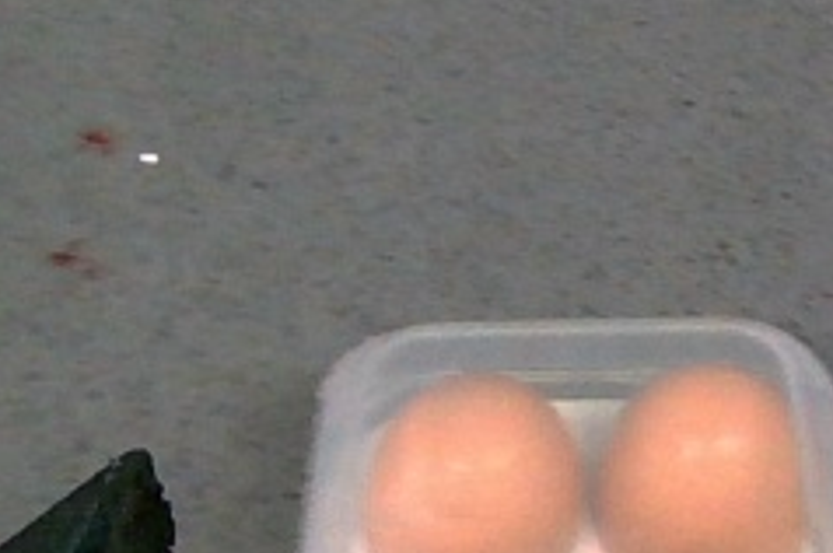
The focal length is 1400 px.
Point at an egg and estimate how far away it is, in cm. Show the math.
Pixel: (477, 470)
Edges: (369, 486), (582, 486)
Apparent size = 582 - 369 = 213 px
Actual size: about 3.8 cm
Depth = focal length * actual size / apparent size = 1400 * 3.8 / 213 = 25.0 cm
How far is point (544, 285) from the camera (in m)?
0.349
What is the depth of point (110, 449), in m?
0.310
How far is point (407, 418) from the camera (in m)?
0.250
